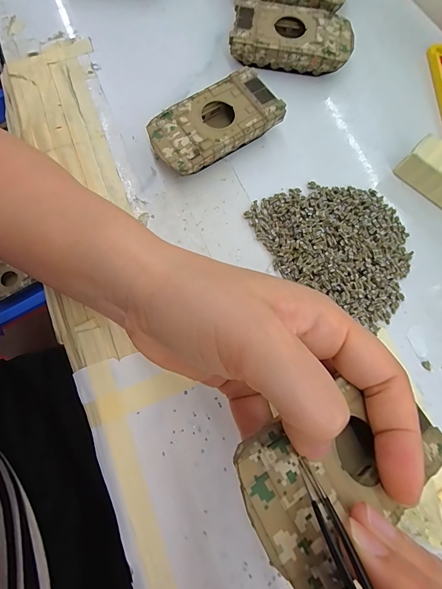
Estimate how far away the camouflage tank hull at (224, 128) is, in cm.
25.6
